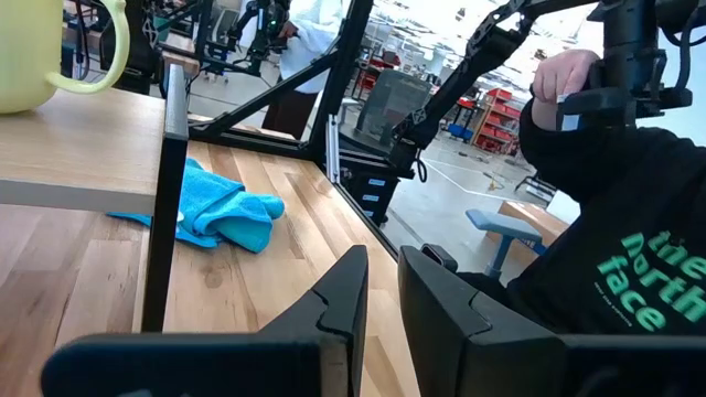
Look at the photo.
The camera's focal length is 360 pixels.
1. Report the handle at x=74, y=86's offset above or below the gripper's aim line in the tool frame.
Up 4.9 centimetres
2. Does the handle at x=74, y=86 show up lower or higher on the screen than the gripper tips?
Higher
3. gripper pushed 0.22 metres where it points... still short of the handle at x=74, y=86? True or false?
False
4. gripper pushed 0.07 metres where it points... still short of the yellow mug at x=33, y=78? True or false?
True
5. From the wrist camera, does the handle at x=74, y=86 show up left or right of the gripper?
Left
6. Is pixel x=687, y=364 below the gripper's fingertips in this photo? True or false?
True
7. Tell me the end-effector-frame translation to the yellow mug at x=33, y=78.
Left 17.9 centimetres, up 5.3 centimetres and forward 9.9 centimetres
